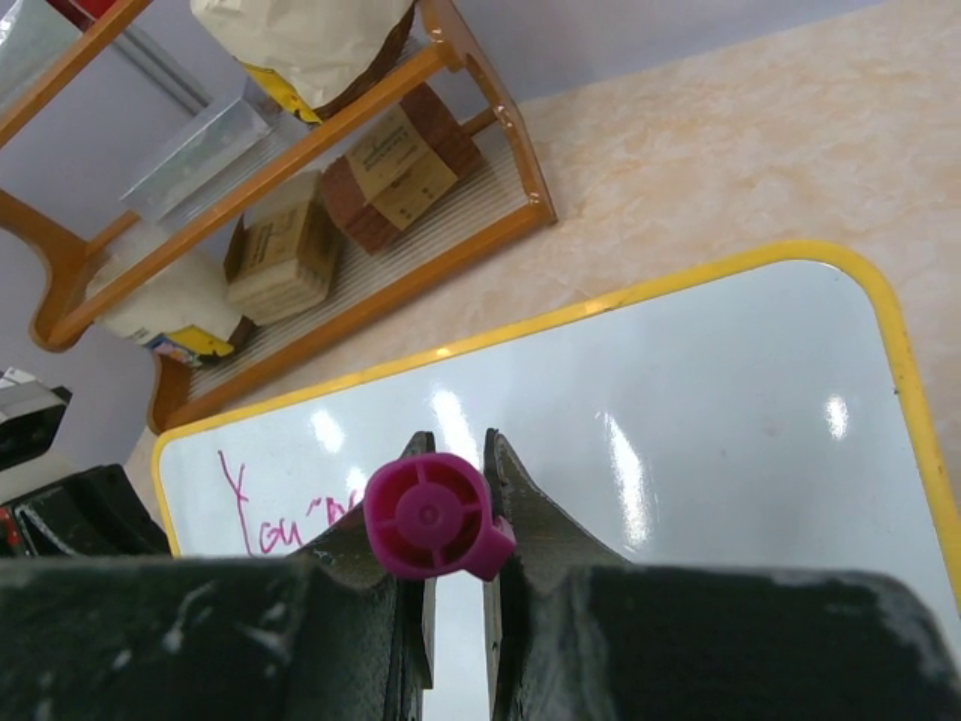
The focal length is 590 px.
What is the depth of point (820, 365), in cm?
16.7
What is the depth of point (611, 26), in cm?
52.6
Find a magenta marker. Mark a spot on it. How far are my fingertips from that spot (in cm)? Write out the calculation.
Where the fingertips would meet: pixel (465, 445), depth ≈ 14.9 cm
Magenta marker: pixel (431, 524), depth ≈ 7.6 cm
Forward = object depth - fingertip depth = 7.6 - 14.9 = -7.3 cm
Right of the fingertips ≈ -0.3 cm
Down from the fingertips ≈ 0.0 cm
Total distance = sqrt(forward^2 + right^2 + down^2) = sqrt((-7.3)^2 + (-0.3)^2 + 0.0^2) = 7.3 cm
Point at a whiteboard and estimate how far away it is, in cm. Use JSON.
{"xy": [715, 421], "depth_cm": 18.0}
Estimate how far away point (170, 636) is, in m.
0.031
